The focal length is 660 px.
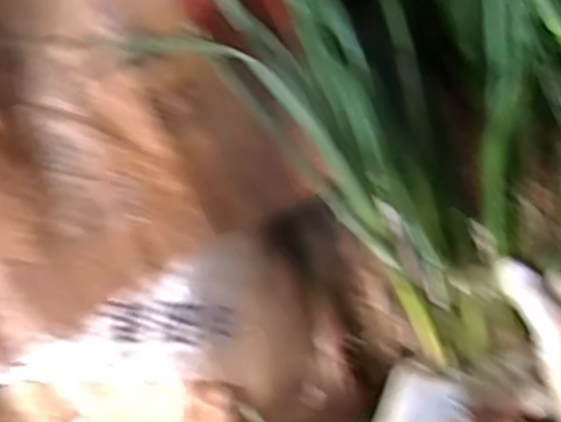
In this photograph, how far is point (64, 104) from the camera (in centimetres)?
47.7

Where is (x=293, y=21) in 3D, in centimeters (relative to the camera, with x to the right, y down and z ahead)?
(1.0, -14.5, 50.0)

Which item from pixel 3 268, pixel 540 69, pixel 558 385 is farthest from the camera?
pixel 540 69

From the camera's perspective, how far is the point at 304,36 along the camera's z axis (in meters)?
0.494

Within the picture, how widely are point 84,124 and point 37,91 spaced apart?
0.139 ft

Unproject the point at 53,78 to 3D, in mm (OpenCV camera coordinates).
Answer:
(-155, -94, 485)

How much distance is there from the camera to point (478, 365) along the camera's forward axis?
416mm

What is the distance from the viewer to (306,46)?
19.30 inches

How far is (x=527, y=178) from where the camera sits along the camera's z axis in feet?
1.709

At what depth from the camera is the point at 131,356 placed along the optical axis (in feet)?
1.439

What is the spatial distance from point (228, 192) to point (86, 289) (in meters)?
0.104

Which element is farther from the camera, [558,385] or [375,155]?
[375,155]

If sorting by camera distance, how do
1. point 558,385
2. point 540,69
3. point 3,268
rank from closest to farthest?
point 558,385, point 3,268, point 540,69

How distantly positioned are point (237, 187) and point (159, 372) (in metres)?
0.124

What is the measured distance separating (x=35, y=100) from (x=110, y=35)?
0.067 metres

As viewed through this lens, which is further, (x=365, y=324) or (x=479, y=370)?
(x=365, y=324)

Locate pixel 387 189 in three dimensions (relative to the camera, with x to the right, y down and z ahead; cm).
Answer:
(7.4, -1.5, 45.3)

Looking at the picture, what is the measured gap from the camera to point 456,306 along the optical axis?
43.6 cm

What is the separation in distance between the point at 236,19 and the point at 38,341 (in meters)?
0.248

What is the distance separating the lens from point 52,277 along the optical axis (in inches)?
17.46

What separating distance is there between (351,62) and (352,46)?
16mm

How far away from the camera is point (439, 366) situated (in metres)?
0.417
